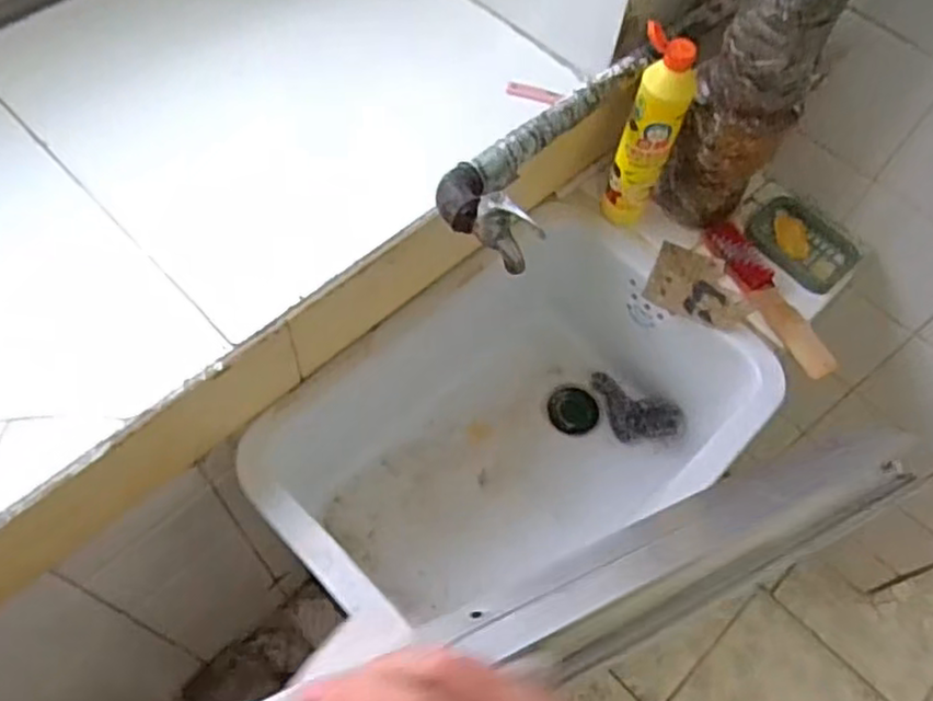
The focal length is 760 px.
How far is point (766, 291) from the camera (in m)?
0.849
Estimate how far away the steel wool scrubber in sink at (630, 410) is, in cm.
98.9
